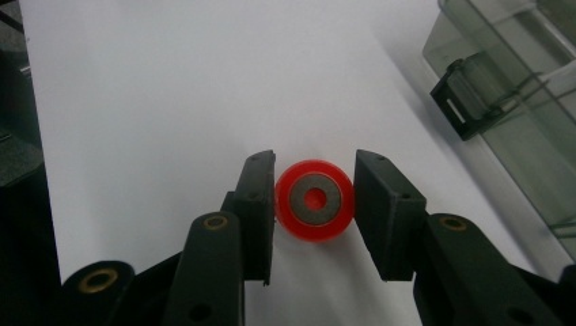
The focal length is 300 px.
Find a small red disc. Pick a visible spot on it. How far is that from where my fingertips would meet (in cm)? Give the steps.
Where the fingertips would meet: at (310, 179), depth ≈ 11.2 cm
Small red disc: at (314, 189), depth ≈ 8.9 cm
Ahead = object depth - fingertip depth = 8.9 - 11.2 = -2.3 cm
Right of the fingertips ≈ -0.1 cm
Down from the fingertips ≈ 0.2 cm
Total distance = sqrt(ahead^2 + right^2 + down^2) = sqrt((-2.3)^2 + (-0.1)^2 + 0.2^2) = 2.3 cm
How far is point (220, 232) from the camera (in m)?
0.07
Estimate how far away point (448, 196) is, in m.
0.12
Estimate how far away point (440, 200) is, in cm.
12.5
